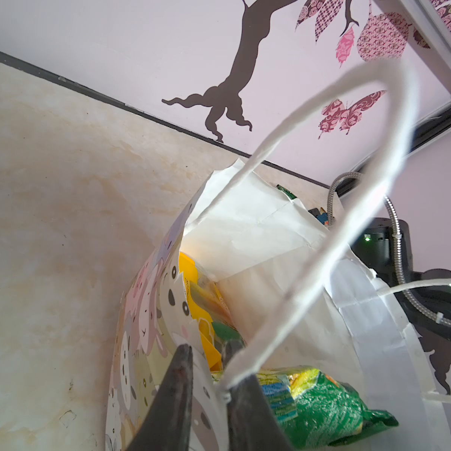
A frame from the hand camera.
How far are the fingers' ends from the green packet? No need to be exact. -> Roughly 0.12m.
